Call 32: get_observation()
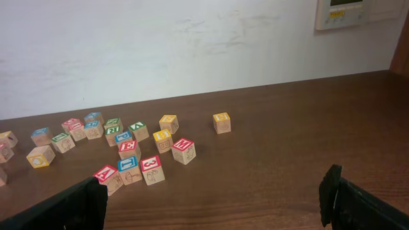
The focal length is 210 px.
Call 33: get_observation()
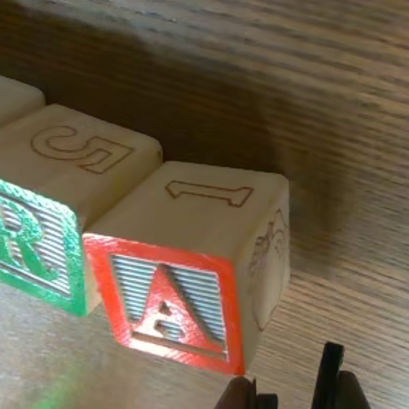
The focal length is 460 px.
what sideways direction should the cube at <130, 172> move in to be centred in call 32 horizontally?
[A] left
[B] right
[B]
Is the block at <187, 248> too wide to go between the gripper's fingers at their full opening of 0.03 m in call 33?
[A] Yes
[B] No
[A]
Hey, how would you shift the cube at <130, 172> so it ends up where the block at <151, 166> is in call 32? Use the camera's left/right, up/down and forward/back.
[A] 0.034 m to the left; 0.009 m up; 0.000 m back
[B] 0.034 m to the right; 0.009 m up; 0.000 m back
[B]
